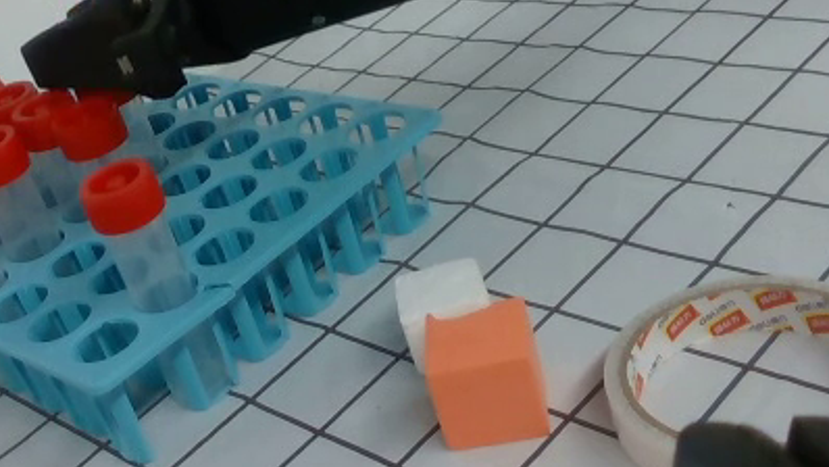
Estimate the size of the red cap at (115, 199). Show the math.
Physical span: about 2.8 cm
Endpoints: (86, 212), (159, 182)
Span in pixels = sqrt((159 - 86)^2 + (212 - 182)^2) = 79 px
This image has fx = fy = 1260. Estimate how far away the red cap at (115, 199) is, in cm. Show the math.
Distance from the camera = focal length * physical span / span in pixels = 1260 * 2.8 / 79 = 44.7 cm
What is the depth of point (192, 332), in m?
0.482
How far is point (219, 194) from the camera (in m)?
0.547
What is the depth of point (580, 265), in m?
0.499
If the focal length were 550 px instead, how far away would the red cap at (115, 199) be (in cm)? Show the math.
Distance from the camera = focal length * physical span / span in pixels = 550 * 2.8 / 79 = 19.5 cm
